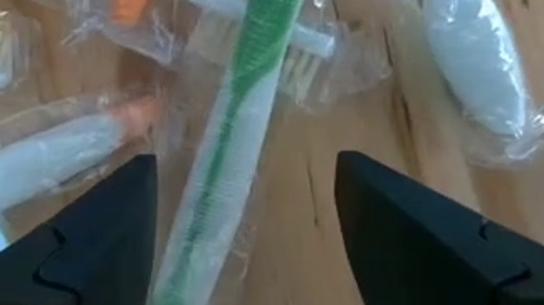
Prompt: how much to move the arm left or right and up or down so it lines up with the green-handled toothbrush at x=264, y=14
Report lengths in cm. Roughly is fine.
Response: 0 cm to the right, 3 cm up

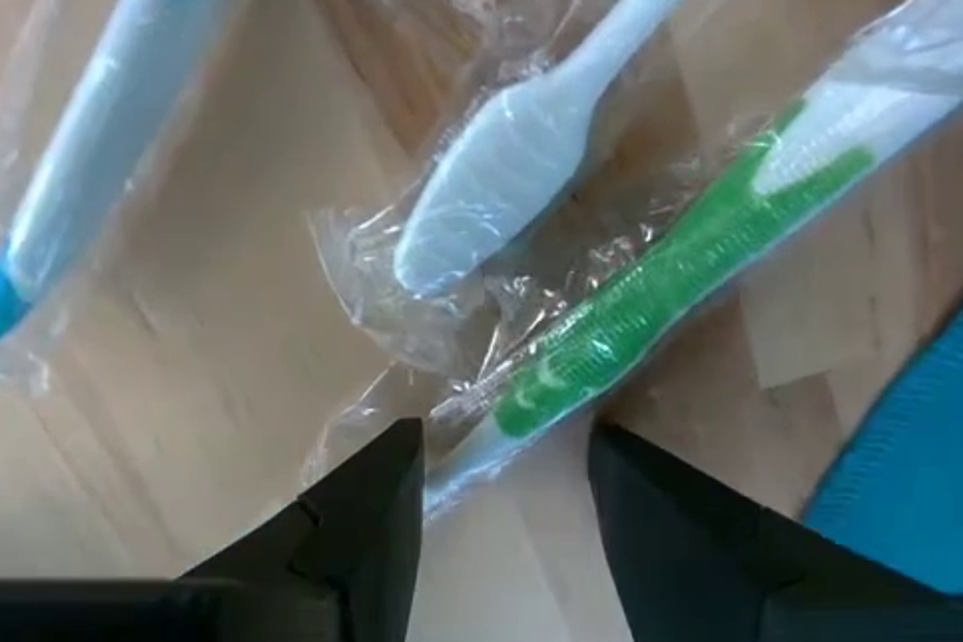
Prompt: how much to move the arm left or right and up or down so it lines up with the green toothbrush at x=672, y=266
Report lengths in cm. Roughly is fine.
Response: 2 cm to the right, 4 cm up

